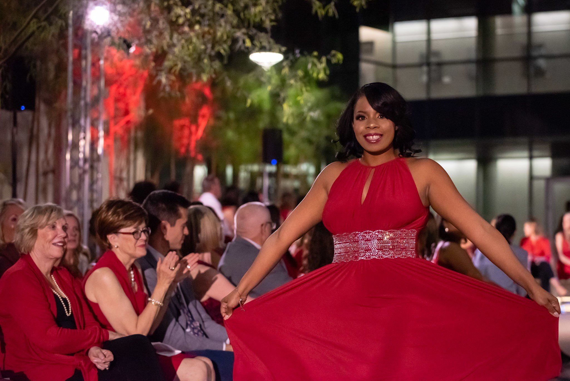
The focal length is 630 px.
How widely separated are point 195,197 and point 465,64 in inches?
280

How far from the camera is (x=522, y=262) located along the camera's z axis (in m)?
5.30

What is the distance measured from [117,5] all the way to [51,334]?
21.4ft

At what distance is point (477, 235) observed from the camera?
101 inches

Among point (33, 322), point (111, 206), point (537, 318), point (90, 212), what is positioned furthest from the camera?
point (90, 212)

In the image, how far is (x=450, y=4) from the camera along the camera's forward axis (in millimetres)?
15109

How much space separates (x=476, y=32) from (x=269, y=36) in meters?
7.83

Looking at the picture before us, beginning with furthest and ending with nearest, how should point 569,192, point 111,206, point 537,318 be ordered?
point 569,192, point 111,206, point 537,318

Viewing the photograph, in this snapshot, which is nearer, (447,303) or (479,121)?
(447,303)

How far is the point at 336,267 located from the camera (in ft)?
8.86

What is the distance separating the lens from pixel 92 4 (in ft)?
25.2

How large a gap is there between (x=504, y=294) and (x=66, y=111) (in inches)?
304

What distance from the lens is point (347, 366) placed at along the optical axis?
7.98ft

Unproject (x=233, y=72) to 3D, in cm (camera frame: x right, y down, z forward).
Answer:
(-114, -263, 1408)

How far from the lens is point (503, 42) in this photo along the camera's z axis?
1484cm

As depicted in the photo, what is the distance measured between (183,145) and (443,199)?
40.5 ft

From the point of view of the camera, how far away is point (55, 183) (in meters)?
9.09

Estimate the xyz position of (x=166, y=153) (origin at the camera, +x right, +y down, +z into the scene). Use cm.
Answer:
(-265, -82, 1418)

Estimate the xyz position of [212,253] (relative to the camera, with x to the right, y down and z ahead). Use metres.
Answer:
(-0.62, 0.53, 5.41)

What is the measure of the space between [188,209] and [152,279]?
0.81 metres

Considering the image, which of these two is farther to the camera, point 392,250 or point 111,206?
point 111,206

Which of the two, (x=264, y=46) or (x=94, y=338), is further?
(x=264, y=46)

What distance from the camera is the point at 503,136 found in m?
14.5
